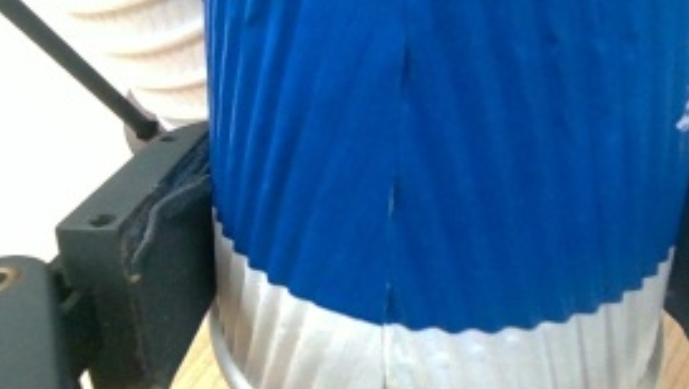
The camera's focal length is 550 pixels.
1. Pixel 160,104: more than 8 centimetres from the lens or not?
yes
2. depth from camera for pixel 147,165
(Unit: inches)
About 3 inches from the camera.
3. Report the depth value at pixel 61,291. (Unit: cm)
About 7 centimetres from the camera.
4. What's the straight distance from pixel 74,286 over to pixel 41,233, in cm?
Around 16 centimetres.
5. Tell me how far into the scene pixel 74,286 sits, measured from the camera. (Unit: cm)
About 7 centimetres from the camera.
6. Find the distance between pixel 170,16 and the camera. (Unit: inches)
It's roughly 5 inches from the lens.
